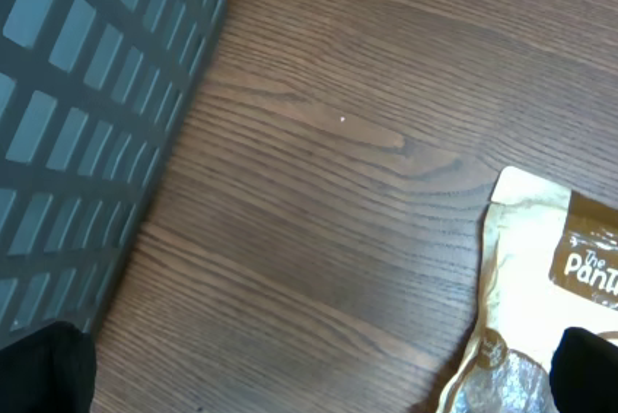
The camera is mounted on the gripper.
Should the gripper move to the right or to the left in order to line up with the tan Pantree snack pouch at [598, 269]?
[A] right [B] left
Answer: A
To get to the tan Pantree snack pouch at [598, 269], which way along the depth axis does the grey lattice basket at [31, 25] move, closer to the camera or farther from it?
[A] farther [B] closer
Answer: A
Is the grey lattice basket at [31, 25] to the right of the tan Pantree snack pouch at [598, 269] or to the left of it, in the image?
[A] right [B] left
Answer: B
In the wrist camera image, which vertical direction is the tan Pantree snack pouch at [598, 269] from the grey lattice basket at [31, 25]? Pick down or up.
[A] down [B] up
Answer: A
